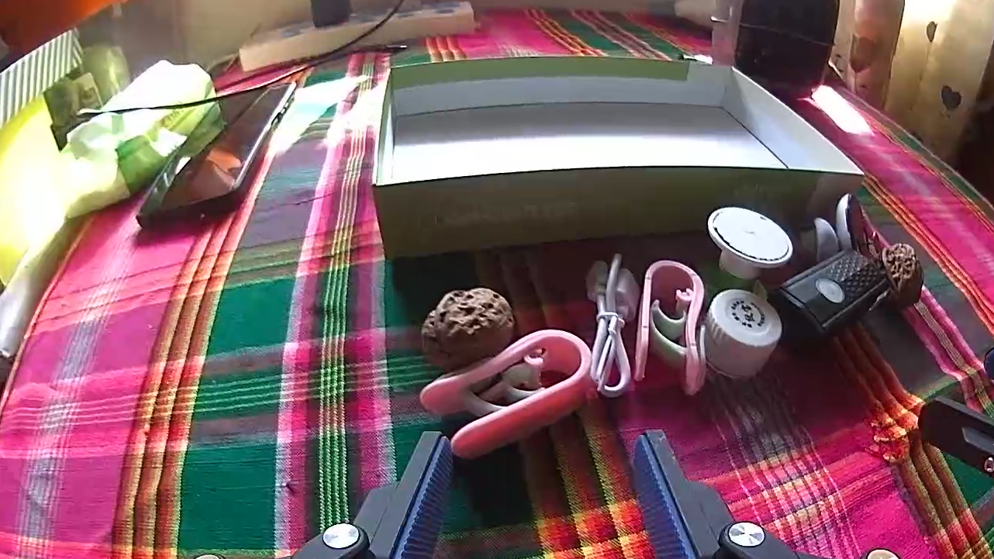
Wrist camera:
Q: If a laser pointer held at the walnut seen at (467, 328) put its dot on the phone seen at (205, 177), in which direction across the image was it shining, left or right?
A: left
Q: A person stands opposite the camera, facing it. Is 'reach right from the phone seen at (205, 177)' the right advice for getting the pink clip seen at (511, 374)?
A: no
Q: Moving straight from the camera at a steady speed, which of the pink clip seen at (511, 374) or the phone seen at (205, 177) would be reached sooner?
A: the pink clip
